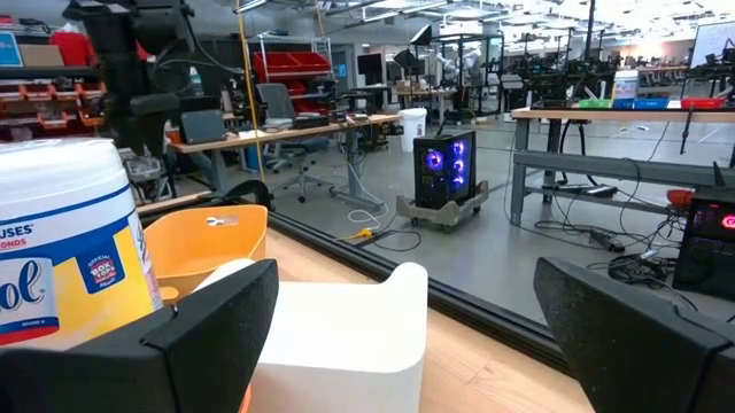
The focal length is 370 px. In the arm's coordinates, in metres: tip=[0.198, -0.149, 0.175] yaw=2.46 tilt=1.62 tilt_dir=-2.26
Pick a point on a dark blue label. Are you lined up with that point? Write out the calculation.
Dark blue label: pixel (98, 262)
Spot straight below the gripper: below the picture
Gap right in the picture ≈ -0.133 m
Gap up in the picture ≈ 0.052 m
Picture right, in the arm's axes = (cos(yaw), sin(yaw)) = (cos(2.46), sin(2.46)) = (-0.777, 0.630)
Picture up, in the arm's axes = (-sin(yaw), cos(yaw)) = (-0.630, -0.777)
Move = gap right · picture right + gap up · picture up = -0.133 · (-0.777, 0.630) + 0.052 · (-0.630, -0.777) = (0.071, -0.124) m
New position = tip + move = (0.198, -0.149) + (0.071, -0.124) = (0.269, -0.273) m
Distance to move = √(0.071² + (-0.124)²) = 0.143 m
Lined up (within 0.02 m)? 0.143 ≥ 0.02, so no
